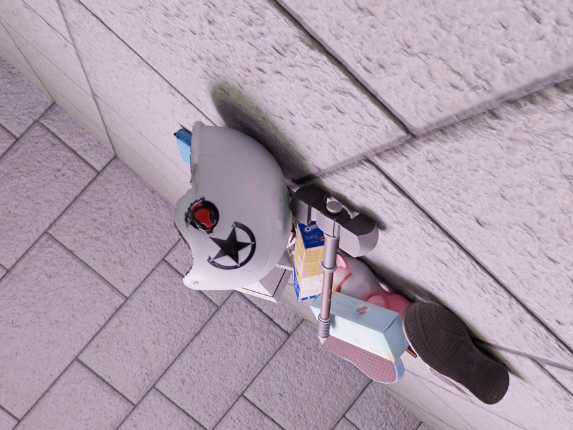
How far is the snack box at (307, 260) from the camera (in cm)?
109.1
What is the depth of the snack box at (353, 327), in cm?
104.3
